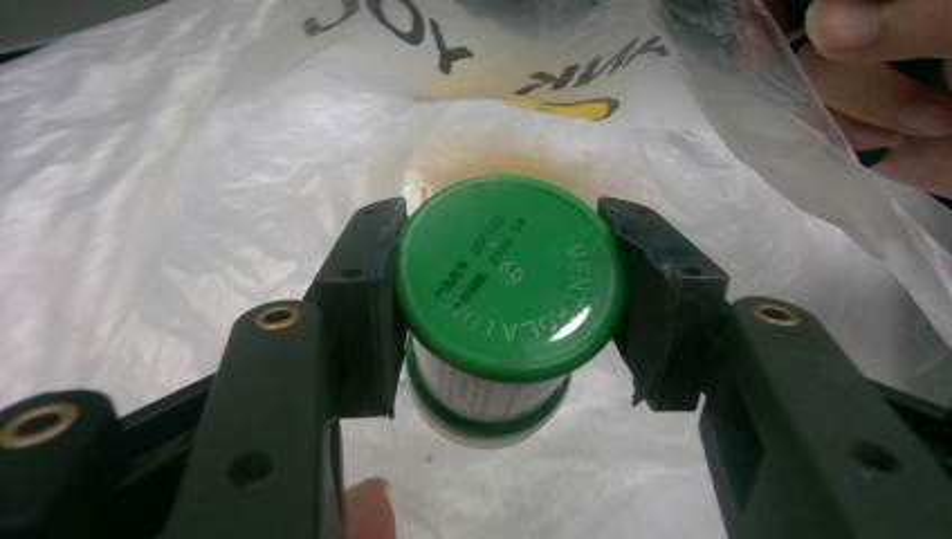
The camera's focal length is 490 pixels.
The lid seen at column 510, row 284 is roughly 0.034m across.
